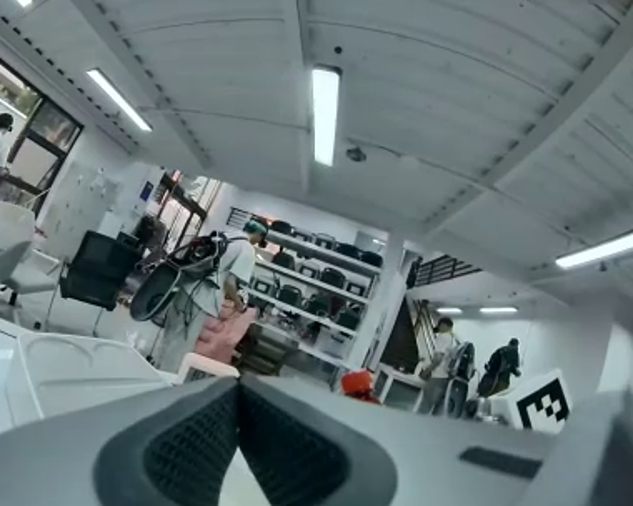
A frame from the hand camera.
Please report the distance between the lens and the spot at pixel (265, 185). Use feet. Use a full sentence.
The estimated depth of the spot at pixel (265, 185) from the camera is 12.8 ft.
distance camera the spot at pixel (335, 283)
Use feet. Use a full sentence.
Seen from the camera, the spot at pixel (335, 283) lies at a depth of 11.1 ft.
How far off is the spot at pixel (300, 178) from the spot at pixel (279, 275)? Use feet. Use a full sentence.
Taking depth into account, the spot at pixel (279, 275) and the spot at pixel (300, 178) are 5.0 ft apart.
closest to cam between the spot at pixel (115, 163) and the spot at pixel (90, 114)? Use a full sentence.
Weighing the spot at pixel (115, 163) against the spot at pixel (90, 114) for camera distance, the nearer is the spot at pixel (90, 114).
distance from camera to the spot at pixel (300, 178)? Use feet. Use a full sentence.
From the lens, the spot at pixel (300, 178) is about 12.5 ft away.
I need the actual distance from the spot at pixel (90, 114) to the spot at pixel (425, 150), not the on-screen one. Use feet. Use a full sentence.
Between the spot at pixel (90, 114) and the spot at pixel (425, 150), the distance is 15.6 ft.
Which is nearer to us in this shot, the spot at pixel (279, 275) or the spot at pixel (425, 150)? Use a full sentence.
Looking at the spot at pixel (279, 275) and the spot at pixel (425, 150), the camera sits closer to the spot at pixel (425, 150).
